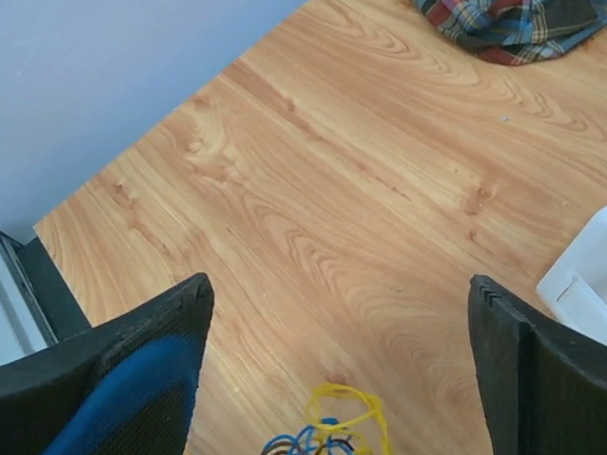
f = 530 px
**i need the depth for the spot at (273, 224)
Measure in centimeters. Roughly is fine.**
~45 cm

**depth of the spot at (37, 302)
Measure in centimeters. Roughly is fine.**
~51 cm

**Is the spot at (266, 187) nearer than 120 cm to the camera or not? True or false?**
true

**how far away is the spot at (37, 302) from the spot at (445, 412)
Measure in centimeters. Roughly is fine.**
~38 cm

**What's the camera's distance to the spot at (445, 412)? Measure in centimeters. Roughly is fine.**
~32 cm

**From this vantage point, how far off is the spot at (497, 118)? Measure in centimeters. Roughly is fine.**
~42 cm

